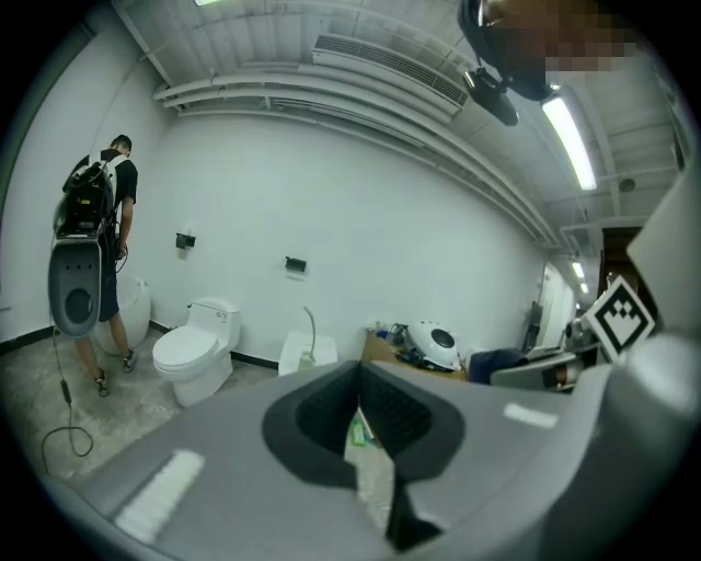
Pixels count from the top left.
(1) Estimate the true distance between the spot at pixel (x=337, y=293) and the spot at pixel (x=267, y=141).
(a) 1.71 m
(b) 2.62 m
(c) 1.11 m
(d) 0.73 m
Solution: a
(2) From where this photo was taken, how far away is the spot at pixel (x=444, y=206)?
(a) 1.72 m
(b) 2.74 m
Solution: a
(3) Calculate the distance from the spot at pixel (x=314, y=148) to the spot at pixel (x=471, y=300).
(a) 2.58 m
(b) 1.75 m
(c) 5.65 m
(d) 3.82 m
Solution: a
(4) Depth reading at the spot at pixel (x=314, y=148)?
(a) 2.16 m
(b) 1.37 m
Solution: b
(5) What distance separates the spot at pixel (x=337, y=293) from the camera?
(a) 1.54 m
(b) 3.09 m
Solution: a
(6) Need to know the nearer one: the spot at pixel (x=471, y=300) or the spot at pixel (x=341, y=213).
(a) the spot at pixel (x=341, y=213)
(b) the spot at pixel (x=471, y=300)
Solution: a
